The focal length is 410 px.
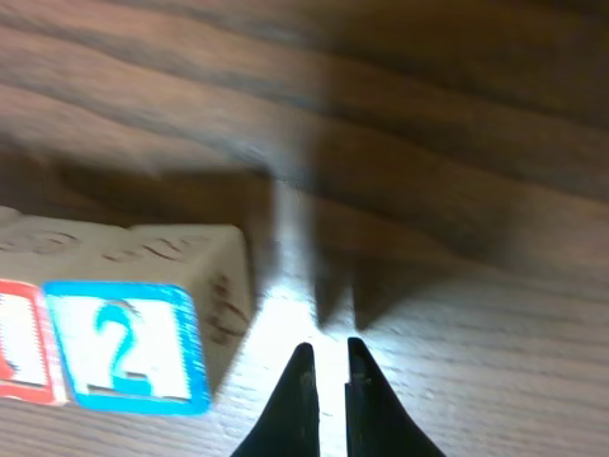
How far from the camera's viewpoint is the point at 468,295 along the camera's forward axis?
9.5cm

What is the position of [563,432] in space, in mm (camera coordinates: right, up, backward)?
(68, -53, -104)

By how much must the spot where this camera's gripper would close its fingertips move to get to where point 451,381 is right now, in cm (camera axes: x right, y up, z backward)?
(3.4, -0.5, -1.0)

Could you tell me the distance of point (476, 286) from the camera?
0.310ft

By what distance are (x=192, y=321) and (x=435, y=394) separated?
0.068m

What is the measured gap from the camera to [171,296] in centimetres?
7.5

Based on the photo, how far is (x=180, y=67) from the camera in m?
0.089

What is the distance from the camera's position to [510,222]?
3.47 inches

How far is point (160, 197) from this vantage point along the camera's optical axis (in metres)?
0.101

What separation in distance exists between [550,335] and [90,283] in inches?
3.96

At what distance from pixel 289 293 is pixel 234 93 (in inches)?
1.93

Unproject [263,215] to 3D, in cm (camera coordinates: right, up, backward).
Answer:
(-1.0, 0.3, -9.8)

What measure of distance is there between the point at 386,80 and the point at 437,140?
1.6 cm

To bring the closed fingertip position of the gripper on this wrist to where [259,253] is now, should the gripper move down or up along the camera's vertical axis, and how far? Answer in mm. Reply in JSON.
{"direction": "up", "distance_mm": 28}

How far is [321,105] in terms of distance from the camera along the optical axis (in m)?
0.087

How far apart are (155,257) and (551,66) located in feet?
0.285

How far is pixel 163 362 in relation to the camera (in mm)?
79

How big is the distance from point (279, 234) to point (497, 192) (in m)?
0.050

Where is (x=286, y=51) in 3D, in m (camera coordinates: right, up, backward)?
(-0.004, 0.036, -0.084)

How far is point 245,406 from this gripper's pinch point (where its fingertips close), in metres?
0.036

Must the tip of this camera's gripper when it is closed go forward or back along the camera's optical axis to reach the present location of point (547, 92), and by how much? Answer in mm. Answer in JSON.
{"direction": "back", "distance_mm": 17}

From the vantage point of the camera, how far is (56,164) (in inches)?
4.04

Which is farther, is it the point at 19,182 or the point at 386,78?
the point at 19,182

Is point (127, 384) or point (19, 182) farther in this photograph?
point (19, 182)
